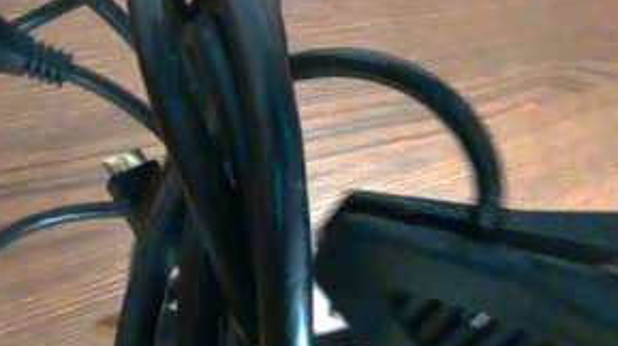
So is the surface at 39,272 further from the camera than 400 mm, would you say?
nope
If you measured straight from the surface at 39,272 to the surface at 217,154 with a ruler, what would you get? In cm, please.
The distance is about 20.1 cm.
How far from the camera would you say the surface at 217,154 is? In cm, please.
That's 9.5 cm.
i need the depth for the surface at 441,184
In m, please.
Approximately 0.396 m.
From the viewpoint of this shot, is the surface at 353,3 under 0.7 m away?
yep
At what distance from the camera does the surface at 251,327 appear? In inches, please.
Roughly 3.6 in.
